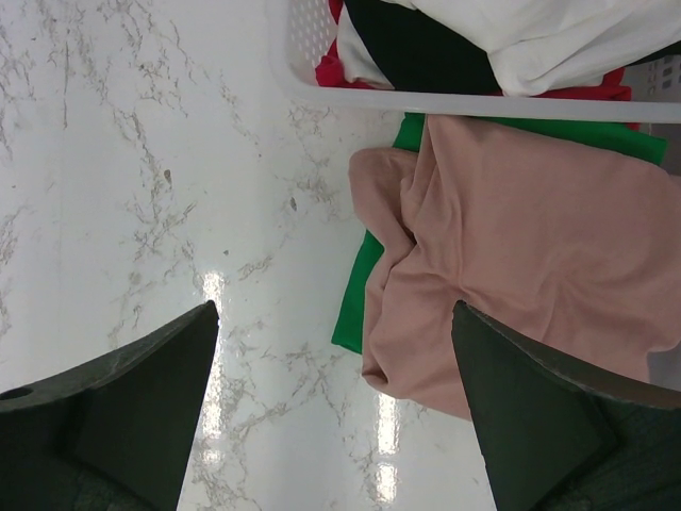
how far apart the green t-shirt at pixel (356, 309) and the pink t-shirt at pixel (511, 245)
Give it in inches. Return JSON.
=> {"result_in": 5.6}
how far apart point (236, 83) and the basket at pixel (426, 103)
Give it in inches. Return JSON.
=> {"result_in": 8.2}
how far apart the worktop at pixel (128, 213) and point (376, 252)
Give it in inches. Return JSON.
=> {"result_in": 9.8}
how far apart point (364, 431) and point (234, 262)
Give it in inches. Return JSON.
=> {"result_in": 8.0}
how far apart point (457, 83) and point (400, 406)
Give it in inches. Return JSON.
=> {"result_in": 11.2}
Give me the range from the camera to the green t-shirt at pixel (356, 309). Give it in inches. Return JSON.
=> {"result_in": 14.8}
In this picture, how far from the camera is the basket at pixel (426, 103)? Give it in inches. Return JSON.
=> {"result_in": 11.2}
